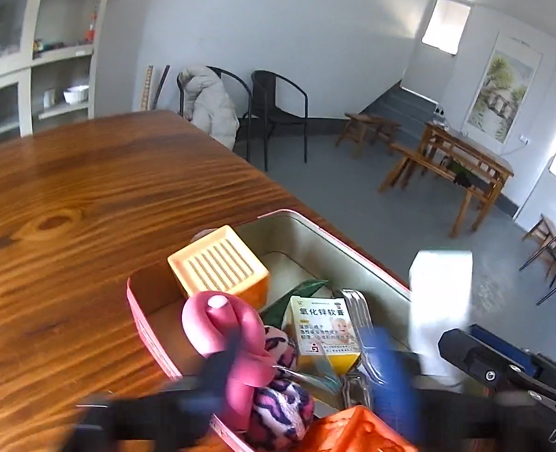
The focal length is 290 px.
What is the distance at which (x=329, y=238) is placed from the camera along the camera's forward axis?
0.847ft

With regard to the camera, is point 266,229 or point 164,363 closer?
point 164,363

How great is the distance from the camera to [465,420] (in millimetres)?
53

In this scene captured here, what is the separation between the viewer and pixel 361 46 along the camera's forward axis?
272.4cm

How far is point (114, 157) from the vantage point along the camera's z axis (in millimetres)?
417

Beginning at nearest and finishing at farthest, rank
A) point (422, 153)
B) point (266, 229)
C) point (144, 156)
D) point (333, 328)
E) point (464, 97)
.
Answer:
point (333, 328), point (266, 229), point (144, 156), point (422, 153), point (464, 97)

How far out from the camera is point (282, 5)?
1.828 m

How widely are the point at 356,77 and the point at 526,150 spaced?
104.56 inches

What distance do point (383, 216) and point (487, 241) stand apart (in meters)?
1.311

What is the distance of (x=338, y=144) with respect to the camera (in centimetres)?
329.3

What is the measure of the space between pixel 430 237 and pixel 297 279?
2100mm

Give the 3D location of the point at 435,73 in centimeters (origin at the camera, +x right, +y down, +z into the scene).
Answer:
(226.3, -236.0, 336.2)

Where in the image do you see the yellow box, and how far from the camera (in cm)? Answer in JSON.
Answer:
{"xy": [323, 322], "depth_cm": 18.5}

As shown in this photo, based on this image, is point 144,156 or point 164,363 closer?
point 164,363

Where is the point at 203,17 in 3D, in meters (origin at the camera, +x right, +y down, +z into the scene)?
(-0.536, -1.415, 1.512)

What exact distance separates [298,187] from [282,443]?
2.030 meters

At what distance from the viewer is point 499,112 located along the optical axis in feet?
9.620

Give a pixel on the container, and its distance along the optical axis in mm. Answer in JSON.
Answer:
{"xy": [302, 243], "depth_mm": 278}

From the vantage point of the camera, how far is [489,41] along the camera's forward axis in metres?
2.629
